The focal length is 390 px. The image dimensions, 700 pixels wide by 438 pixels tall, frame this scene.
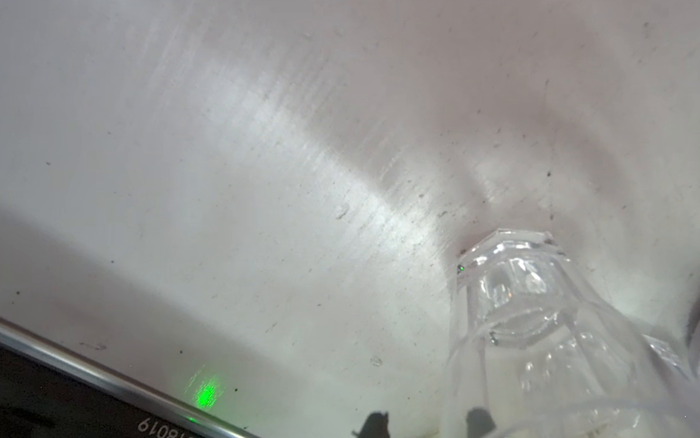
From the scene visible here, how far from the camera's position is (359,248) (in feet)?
0.460

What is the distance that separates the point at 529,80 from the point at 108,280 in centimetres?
15.8

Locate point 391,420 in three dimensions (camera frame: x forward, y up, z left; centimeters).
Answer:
(18.3, -8.7, -2.1)

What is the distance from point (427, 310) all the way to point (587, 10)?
0.350ft

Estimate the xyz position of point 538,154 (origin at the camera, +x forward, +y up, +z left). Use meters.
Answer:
(0.114, 0.019, -0.059)

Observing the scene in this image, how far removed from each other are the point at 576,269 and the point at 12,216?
19.2 cm

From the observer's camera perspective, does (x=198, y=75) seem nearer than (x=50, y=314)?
Yes

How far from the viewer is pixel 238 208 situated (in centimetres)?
13.9

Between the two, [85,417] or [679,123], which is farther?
[85,417]

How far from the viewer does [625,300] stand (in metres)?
0.134

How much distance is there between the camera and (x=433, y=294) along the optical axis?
145 mm

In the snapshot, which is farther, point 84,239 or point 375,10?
point 84,239

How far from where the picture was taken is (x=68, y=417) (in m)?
0.186

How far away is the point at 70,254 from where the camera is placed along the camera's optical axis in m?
0.158

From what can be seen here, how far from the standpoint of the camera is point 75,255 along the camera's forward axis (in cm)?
15.8

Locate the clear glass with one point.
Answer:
(564,357)

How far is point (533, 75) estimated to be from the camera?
4.08 inches

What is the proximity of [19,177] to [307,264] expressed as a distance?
3.55 inches
